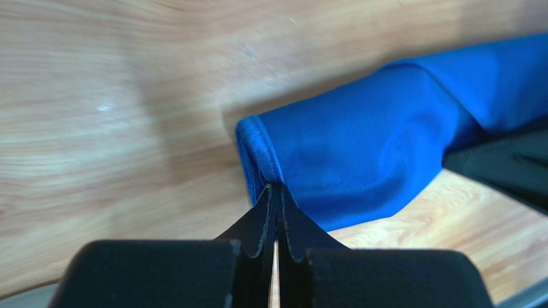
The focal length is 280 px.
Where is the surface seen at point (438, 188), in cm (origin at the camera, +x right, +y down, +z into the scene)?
(12.0, 2.4, 20.7)

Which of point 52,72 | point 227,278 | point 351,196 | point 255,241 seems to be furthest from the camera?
point 351,196

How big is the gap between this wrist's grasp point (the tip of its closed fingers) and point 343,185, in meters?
0.039

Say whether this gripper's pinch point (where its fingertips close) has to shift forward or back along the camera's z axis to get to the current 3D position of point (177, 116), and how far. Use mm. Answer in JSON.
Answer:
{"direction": "back", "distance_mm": 23}

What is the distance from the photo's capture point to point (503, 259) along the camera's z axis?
0.284 metres

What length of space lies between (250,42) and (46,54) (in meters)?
0.078

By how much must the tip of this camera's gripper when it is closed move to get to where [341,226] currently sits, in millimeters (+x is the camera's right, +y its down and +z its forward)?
(40, 24, 21)

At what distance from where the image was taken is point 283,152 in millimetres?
137

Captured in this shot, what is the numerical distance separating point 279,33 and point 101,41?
0.242ft

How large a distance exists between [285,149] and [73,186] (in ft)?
0.319

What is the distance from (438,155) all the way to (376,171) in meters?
0.052

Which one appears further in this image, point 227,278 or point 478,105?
point 478,105

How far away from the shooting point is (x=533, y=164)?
0.152 metres

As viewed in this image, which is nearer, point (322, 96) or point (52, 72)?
point (52, 72)

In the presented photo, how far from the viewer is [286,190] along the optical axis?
13.4 cm

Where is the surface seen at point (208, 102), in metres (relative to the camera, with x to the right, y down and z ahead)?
(-0.032, -0.025, 0.129)

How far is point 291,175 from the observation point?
14.4 cm

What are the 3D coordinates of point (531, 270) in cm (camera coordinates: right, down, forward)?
(29.1, 13.0, 31.6)

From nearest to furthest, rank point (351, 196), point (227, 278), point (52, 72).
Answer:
point (227, 278) < point (52, 72) < point (351, 196)

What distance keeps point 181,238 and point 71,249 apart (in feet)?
0.163

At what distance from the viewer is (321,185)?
152 millimetres

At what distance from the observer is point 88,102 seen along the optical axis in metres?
0.113

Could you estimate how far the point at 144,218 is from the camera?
0.138 metres

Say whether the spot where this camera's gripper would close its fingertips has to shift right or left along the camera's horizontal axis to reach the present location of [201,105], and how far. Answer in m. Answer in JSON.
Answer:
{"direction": "left", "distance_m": 0.034}

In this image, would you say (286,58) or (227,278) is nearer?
(227,278)

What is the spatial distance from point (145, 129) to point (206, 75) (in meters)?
0.037

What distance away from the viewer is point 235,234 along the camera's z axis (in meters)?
0.082
